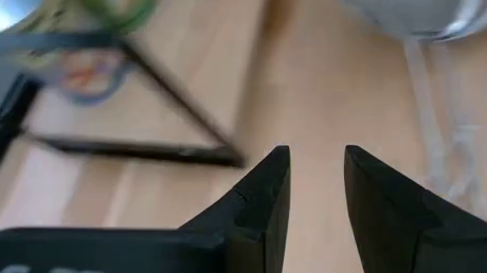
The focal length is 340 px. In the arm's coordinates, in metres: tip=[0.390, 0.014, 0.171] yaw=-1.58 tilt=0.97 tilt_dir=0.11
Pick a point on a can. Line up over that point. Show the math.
Can: pixel (20, 4)
Where the gripper would land: (339, 258)
Gap right in the image ~ -0.204 m
Gap up in the image ~ 0.145 m
Image right, in the arm's axes = (cos(yaw), sin(yaw)) = (cos(-1.58), sin(-1.58)) = (-0.009, -1.000)
Image up, in the arm's axes = (-sin(yaw), cos(yaw)) = (1.000, -0.009)
Move = gap right * image right + gap up * image up = -0.204 * (-0.009, -1.000) + 0.145 * (1.000, -0.009) = (0.147, 0.203) m
Goal = tip + move = (0.390, 0.014) + (0.147, 0.203) = (0.537, 0.217) m
Length of the move = sqrt(0.147**2 + 0.203**2) = 0.251 m
Lined up already (within 0.02 m)? 0.251 >= 0.02, so no
